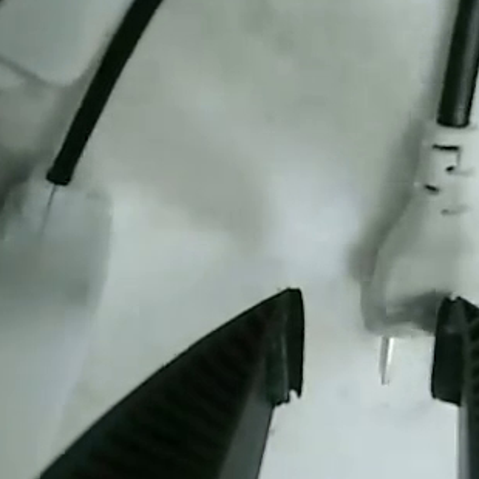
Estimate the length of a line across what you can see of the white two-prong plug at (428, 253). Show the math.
True size ~ 1.6 cm
Opposite edges: (387, 237), (466, 269)
Size in the image = sqrt((466 - 387)**2 + (269 - 237)**2) = 85 px
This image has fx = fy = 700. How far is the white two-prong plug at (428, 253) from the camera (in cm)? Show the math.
Depth = focal length * true size / size in the image = 700 * 1.6 / 85 = 13.2 cm
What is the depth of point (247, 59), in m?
0.109
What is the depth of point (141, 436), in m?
0.095
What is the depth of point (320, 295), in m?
0.135
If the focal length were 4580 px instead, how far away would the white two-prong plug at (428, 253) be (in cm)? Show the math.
Depth = focal length * true size / size in the image = 4580 * 1.6 / 85 = 86.2 cm
